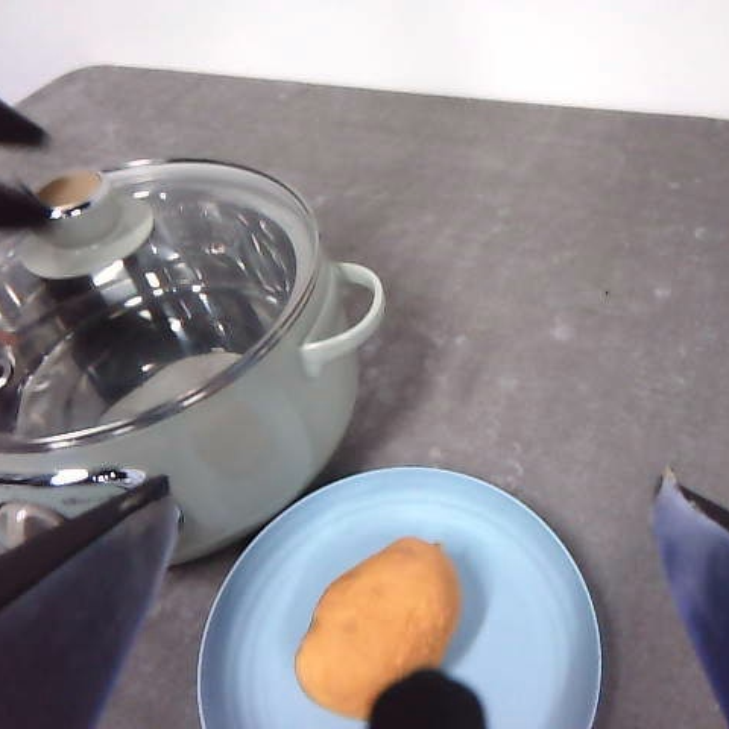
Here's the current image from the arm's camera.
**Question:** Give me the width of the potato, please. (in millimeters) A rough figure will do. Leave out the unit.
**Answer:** 54

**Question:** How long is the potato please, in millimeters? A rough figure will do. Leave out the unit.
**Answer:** 90

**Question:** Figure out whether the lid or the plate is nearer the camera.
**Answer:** plate

